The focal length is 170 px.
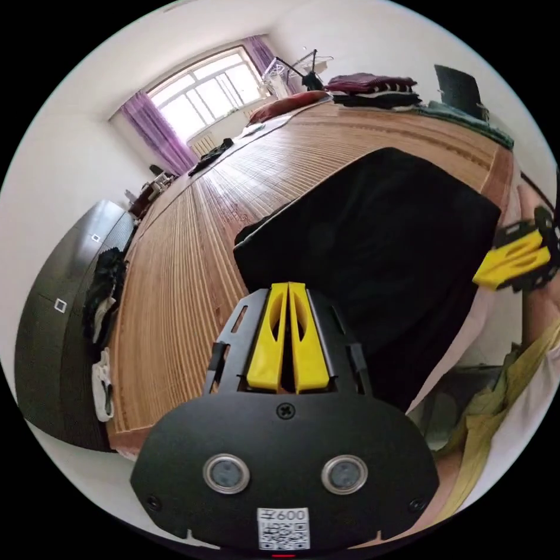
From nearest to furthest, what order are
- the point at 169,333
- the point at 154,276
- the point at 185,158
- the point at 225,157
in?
the point at 169,333 < the point at 154,276 < the point at 225,157 < the point at 185,158

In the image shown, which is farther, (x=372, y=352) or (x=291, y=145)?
(x=291, y=145)

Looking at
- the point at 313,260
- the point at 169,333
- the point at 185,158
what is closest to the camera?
the point at 313,260

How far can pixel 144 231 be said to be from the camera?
3.732 feet

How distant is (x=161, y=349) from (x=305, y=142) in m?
0.958

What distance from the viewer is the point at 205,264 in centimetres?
44.7

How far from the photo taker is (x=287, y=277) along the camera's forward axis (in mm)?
258

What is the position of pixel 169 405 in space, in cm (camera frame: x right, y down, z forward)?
(-26.4, 29.0, 27.0)

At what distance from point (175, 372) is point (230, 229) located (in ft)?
1.344

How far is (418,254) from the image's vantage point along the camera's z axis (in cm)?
18.7

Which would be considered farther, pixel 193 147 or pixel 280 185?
pixel 193 147

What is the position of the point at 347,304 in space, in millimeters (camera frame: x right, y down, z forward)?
(89, 32, 208)

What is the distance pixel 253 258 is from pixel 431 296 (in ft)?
0.911

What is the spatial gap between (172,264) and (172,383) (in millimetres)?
416

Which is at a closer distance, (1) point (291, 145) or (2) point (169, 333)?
(2) point (169, 333)

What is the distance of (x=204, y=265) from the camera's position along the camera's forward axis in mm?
445

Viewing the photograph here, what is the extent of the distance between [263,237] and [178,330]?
1.028 feet

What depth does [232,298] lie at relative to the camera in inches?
13.36

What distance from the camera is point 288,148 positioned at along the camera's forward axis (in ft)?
2.106

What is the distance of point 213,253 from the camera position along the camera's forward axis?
454mm

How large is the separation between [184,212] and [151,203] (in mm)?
1979

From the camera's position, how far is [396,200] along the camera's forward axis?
22.7 cm

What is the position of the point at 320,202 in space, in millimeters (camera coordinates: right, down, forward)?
(73, -143, 283)
